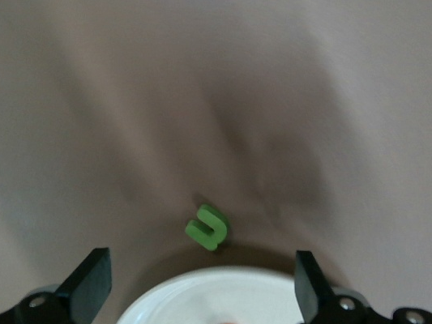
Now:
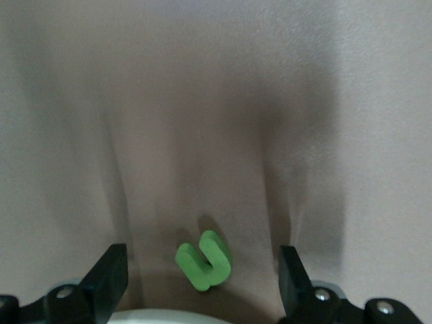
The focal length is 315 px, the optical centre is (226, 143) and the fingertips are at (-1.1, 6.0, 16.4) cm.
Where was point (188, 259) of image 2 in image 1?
[195, 230]
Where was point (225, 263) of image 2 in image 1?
[222, 224]
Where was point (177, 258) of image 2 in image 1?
[186, 231]
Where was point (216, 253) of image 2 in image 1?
[212, 219]
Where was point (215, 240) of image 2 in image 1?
[209, 210]
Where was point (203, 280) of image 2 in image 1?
[211, 242]
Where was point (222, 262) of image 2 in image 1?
[219, 224]
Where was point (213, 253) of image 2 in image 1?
[210, 220]
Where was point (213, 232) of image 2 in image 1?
[207, 204]
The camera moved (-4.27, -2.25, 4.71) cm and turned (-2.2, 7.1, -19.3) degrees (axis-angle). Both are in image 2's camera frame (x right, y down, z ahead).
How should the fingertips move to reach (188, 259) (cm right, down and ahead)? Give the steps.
In image 1: (195, 230)
Lens distortion: small
Corrected for the turn = (195, 230) rotated by (2.2, -7.1, 19.3) degrees = (130, 197)
Shift in y = 197 - 259 = -62 px
Pixels from centre = 197 - 143 = 54 px
Depth = (focal length · move down - pixels from centre · move ahead) / shift = (315 · (-2.25) - 54 · 4.71) / (-62) = (-708.75 - 254.34) / (-62) = -963.09 / (-62) = 15.5 cm
Right of the camera = (x - centre x) · depth / focal length = (188 - 226) · 15.5 / 315 = -1.9 cm
Down from the camera = (y - centre y) · depth / focal length = (259 - 143) · 15.5 / 315 = 5.7 cm
From the fingertips = (right, down, depth) - fingertips = (-1.9, 5.7, 15.5) - (-1.1, 6.0, 16.4) = (-0.8, -0.3, -0.9) cm
Between the fingers? yes
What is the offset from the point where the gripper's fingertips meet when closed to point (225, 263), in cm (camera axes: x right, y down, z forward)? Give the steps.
In image 1: (222, 224)
Lens distortion: small
Corrected for the turn = (222, 224) rotated by (2.2, -7.1, 19.3) degrees = (159, 200)
Shift in x = 159 - 225 = -66 px
Pixels from centre = 159 - 226 = -67 px
Depth = (focal length · move right - pixels from centre · move ahead) / shift = (315 · (-4.27) - (-67) · 4.71) / (-66) = (-1345.05 - (-315.57)) / (-66) = -1029.48 / (-66) = 15.6 cm
Right of the camera = (x - centre x) · depth / focal length = (225 - 226) · 15.6 / 315 = 0.0 cm
Down from the camera = (y - centre y) · depth / focal length = (263 - 143) · 15.6 / 315 = 5.9 cm
From the fingertips = (right, down, depth) - fingertips = (0.0, 5.9, 15.6) - (-1.1, 6.0, 16.4) = (1.1, -0.1, -0.8) cm
Between the fingers? yes
